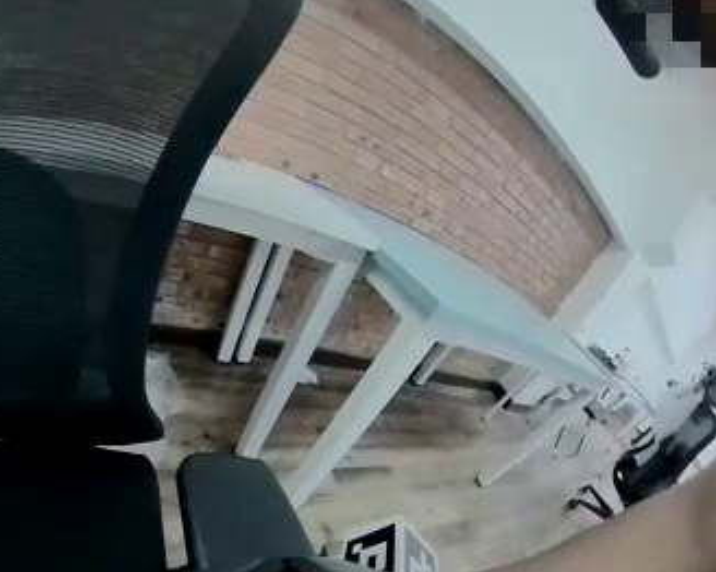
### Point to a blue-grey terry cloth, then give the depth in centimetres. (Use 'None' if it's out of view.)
None

